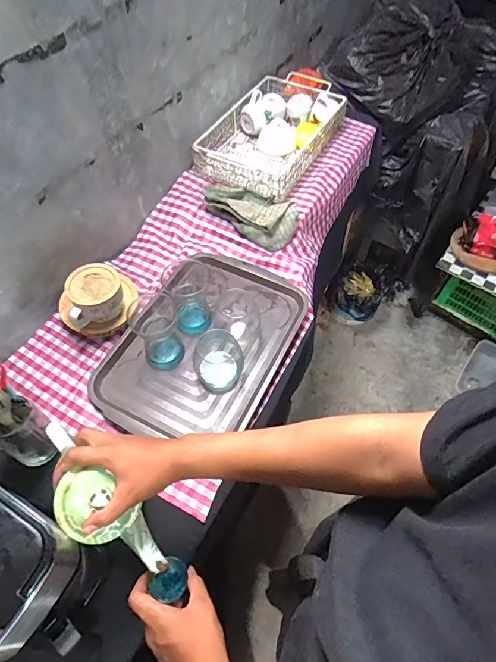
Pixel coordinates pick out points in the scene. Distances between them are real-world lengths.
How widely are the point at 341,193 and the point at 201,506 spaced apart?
0.897 meters

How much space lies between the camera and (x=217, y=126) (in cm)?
111.3

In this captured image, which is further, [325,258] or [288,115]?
[325,258]

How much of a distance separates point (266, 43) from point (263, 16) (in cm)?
7.5

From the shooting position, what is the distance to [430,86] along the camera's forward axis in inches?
48.80

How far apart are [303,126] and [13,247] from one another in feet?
2.629

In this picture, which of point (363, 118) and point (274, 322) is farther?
point (363, 118)

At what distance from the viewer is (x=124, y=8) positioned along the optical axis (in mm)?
701

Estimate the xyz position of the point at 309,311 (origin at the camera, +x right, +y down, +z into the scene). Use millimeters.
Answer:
(132, -41, 869)

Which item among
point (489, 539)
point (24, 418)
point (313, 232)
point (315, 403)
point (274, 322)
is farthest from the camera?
point (315, 403)

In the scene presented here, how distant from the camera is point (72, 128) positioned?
2.373 feet

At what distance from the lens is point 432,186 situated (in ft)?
4.180

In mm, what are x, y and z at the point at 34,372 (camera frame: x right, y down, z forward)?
(-420, 81, 798)

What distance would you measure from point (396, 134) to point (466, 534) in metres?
1.271

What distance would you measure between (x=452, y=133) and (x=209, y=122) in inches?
28.22

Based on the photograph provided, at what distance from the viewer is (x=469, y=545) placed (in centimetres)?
24.7

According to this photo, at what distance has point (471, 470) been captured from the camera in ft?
0.928

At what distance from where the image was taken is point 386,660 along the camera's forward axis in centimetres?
25.0

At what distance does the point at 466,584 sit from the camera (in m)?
0.233

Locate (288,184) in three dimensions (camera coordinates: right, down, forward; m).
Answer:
(0.100, -0.361, 0.998)

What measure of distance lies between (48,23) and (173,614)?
81.5 centimetres

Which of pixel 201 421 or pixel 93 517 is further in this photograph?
pixel 201 421

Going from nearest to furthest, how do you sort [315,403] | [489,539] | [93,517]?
1. [489,539]
2. [93,517]
3. [315,403]
